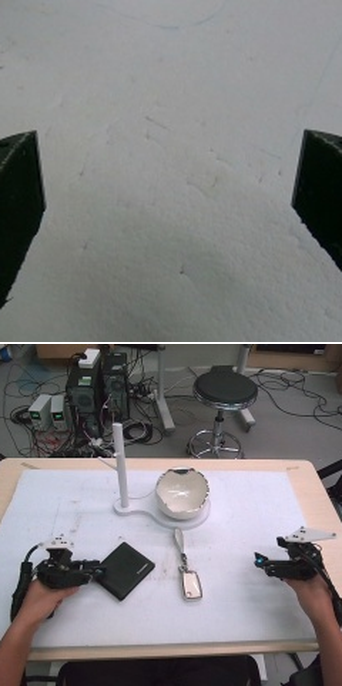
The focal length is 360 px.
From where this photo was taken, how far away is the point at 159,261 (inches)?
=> around 5.3 inches
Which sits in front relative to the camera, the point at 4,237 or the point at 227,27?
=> the point at 4,237
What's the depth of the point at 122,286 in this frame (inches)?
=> around 5.0 inches
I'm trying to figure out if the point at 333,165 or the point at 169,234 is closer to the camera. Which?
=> the point at 333,165
